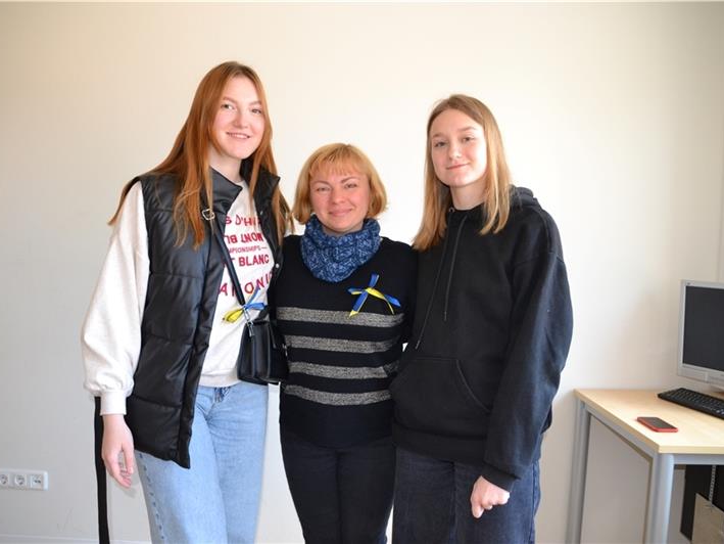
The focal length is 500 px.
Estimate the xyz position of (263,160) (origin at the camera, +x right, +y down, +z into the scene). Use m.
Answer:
(-0.29, -0.33, 1.49)

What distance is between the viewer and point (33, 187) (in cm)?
234

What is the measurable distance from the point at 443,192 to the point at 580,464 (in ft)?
5.08

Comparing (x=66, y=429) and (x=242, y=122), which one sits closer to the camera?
(x=242, y=122)

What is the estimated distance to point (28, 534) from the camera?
244 centimetres

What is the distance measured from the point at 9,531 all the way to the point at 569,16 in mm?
3585

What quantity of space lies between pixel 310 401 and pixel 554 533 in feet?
5.58

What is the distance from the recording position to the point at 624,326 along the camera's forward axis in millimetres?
2283

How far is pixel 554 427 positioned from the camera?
2.32 m

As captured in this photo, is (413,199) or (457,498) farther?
(413,199)

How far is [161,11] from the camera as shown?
226 cm

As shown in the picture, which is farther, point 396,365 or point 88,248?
point 88,248

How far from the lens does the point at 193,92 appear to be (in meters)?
2.29

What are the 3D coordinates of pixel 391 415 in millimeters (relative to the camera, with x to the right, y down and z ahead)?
(83, 400, 1385)

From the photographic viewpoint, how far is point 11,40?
7.60ft

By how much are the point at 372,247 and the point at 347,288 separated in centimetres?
14

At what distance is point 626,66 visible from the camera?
87.1 inches

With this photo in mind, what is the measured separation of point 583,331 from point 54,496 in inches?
104

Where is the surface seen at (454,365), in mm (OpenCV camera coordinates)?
(231, 232, 1232)

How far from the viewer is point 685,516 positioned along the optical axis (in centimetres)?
223

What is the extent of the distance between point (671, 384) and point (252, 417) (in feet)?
6.47
